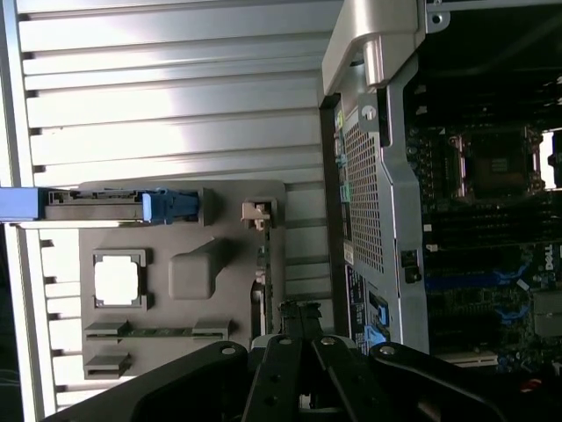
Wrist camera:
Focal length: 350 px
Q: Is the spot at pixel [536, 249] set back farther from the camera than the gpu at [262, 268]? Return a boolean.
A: true
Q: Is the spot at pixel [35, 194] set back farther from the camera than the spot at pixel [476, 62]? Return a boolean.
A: false
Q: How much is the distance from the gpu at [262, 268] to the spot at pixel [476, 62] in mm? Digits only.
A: 278
